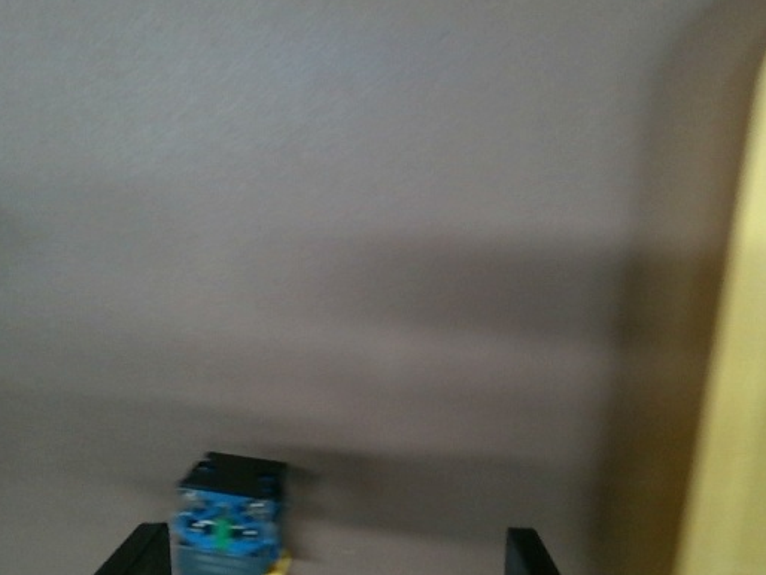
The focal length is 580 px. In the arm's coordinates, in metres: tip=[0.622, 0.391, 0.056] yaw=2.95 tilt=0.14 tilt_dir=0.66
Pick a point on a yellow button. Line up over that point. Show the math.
Yellow button: pixel (231, 547)
Going straight down, the gripper lands at: (363, 459)
Error right in the image ~ -0.044 m
Error up in the image ~ -0.022 m
Image right, in the arm's axes = (cos(yaw), sin(yaw)) = (cos(2.95), sin(2.95)) = (-0.982, 0.190)
Image up, in the arm's axes = (-sin(yaw), cos(yaw)) = (-0.190, -0.982)
Move = error right * image right + error up * image up = -0.044 * (-0.982, 0.190) + (-0.022) * (-0.190, -0.982) = (0.047, 0.013) m
Target = tip + move = (0.622, 0.391) + (0.047, 0.013) = (0.669, 0.404) m
Length of the move = sqrt(0.047**2 + 0.013**2) = 0.049 m
Lined up before the move (within 0.02 m)? 0.049 >= 0.02, so no
